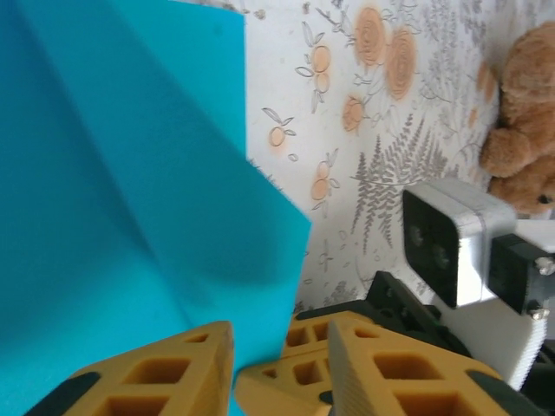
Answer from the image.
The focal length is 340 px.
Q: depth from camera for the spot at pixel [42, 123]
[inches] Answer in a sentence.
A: The spot at pixel [42, 123] lies at roughly 3.2 in from the camera.
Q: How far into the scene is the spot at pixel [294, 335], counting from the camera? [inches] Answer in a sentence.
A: The range from the camera to the spot at pixel [294, 335] is 6.1 in.
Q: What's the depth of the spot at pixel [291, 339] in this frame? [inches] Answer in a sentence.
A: The range from the camera to the spot at pixel [291, 339] is 6.1 in.
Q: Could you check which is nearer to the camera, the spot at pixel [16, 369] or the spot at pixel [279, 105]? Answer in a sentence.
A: For the spot at pixel [16, 369] versus the spot at pixel [279, 105], closer to the camera is the spot at pixel [16, 369].
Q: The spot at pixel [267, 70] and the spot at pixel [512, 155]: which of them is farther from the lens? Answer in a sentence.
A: For the spot at pixel [267, 70] versus the spot at pixel [512, 155], the deeper object is the spot at pixel [512, 155].
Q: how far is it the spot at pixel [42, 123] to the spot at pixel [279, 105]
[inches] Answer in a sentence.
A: The spot at pixel [279, 105] lies at a distance from the spot at pixel [42, 123] of about 3.3 in.
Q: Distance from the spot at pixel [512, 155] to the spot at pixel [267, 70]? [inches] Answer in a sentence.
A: Measured point to point, the spot at pixel [267, 70] and the spot at pixel [512, 155] are 14.0 in apart.
